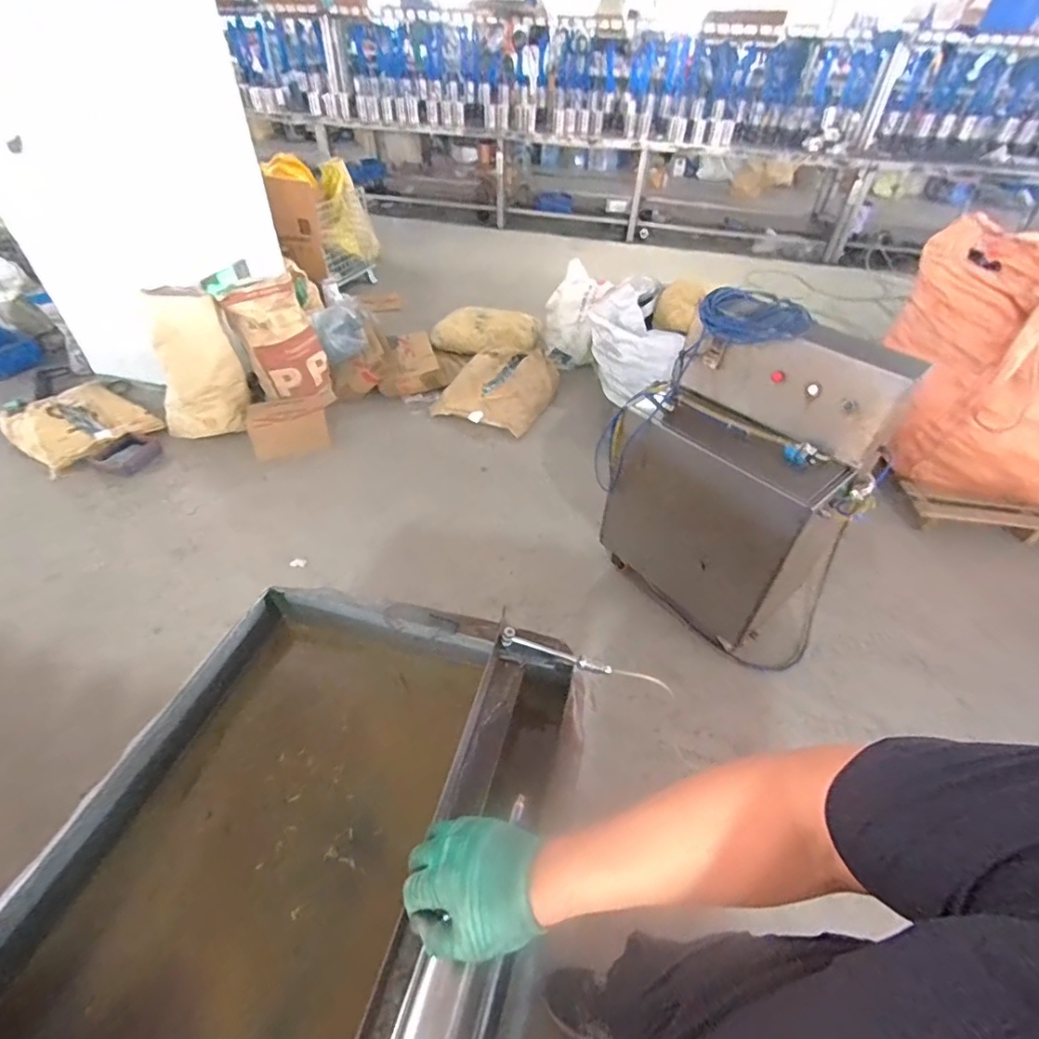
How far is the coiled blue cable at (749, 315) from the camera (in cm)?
152.1
